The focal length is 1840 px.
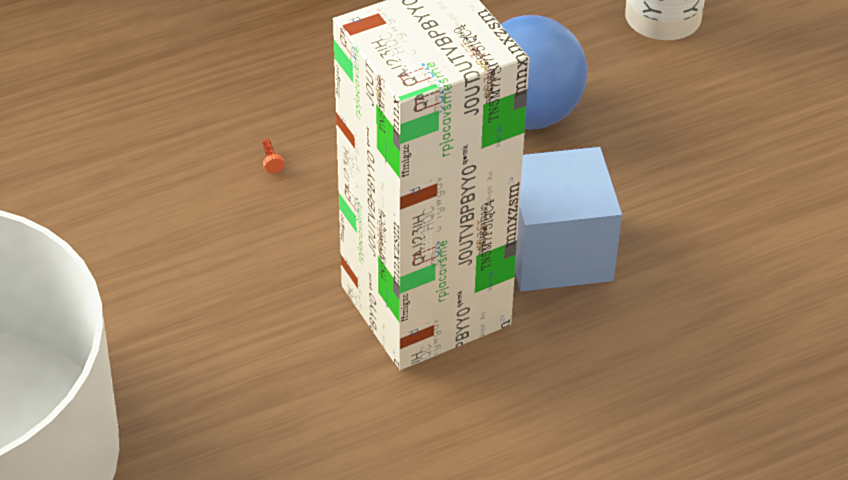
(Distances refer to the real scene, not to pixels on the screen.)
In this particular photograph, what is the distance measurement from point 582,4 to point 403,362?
1.061 feet

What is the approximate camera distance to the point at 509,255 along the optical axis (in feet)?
3.109

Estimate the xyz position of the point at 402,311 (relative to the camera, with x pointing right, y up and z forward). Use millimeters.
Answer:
(-11, -36, 935)

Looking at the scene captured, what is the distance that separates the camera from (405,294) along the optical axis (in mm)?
926

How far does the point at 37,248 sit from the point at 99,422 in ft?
0.327

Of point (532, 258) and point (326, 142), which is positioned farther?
point (326, 142)

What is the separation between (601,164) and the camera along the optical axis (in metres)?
1.002

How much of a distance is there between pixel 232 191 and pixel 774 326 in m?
0.316

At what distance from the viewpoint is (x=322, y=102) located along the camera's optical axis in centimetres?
111.2

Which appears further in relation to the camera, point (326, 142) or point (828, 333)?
point (326, 142)

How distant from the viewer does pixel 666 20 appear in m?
1.143

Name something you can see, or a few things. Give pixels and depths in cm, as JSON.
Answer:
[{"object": "bolt", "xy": [272, 158], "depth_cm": 106.1}, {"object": "block", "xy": [566, 220], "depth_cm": 97.2}]

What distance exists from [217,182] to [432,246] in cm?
20.0

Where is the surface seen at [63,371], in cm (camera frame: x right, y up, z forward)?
(-18.8, -6.9, 96.0)

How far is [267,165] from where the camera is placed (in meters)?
1.063

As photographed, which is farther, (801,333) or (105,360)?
(801,333)

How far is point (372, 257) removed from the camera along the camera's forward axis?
94.3 centimetres

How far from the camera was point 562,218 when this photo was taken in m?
0.973
